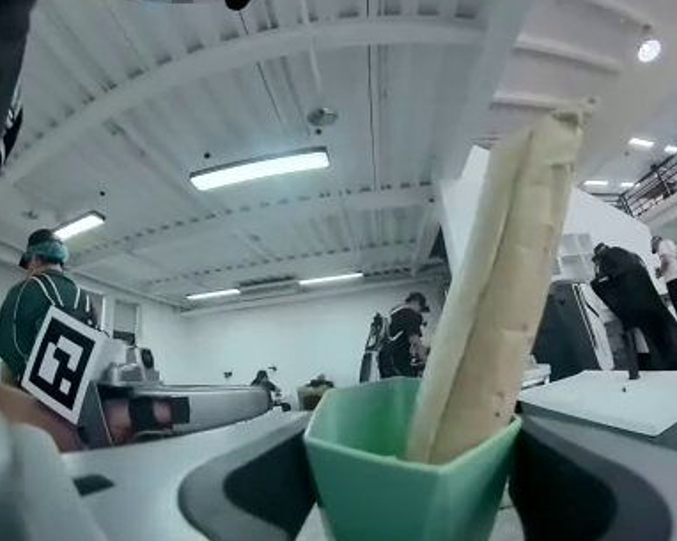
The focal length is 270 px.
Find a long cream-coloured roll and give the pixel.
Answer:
(497, 291)

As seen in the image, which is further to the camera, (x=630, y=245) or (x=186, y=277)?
(x=186, y=277)

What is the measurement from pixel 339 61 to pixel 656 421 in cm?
231.4

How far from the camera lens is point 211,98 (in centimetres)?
182.4

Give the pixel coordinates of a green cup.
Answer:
(408, 518)

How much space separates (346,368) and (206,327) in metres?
3.181

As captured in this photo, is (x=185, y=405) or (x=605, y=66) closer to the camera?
(x=185, y=405)

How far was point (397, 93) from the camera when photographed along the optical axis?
1.829 meters

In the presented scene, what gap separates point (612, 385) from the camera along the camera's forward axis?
567 millimetres

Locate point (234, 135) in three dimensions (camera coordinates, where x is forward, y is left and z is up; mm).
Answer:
(2201, 910, 1113)

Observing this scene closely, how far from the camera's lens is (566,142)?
0.067 metres

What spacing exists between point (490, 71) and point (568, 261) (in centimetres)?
258.9

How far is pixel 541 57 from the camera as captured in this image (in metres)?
3.782

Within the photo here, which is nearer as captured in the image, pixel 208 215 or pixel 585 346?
pixel 585 346

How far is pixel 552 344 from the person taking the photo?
1.499m

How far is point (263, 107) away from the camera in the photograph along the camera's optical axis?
6.394 feet

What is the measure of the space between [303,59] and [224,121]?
2.687 feet

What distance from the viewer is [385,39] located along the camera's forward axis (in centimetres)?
126.1

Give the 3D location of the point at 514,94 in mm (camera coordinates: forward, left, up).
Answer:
(4805, -3841, 4317)
